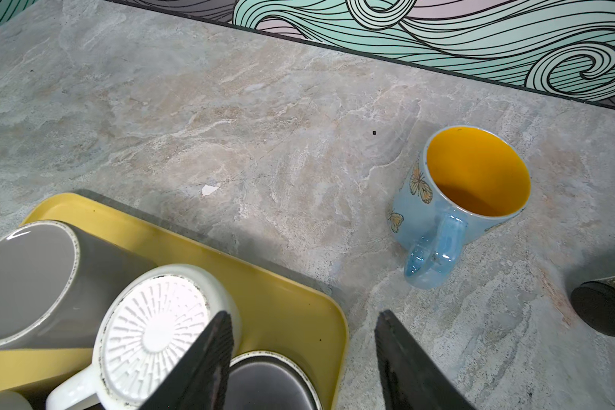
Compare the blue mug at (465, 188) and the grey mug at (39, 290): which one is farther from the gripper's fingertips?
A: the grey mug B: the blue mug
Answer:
B
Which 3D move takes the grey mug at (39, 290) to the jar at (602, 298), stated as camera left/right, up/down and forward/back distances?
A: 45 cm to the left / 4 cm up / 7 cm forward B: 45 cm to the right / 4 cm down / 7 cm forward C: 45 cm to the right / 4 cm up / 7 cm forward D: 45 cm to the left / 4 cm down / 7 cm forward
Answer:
B
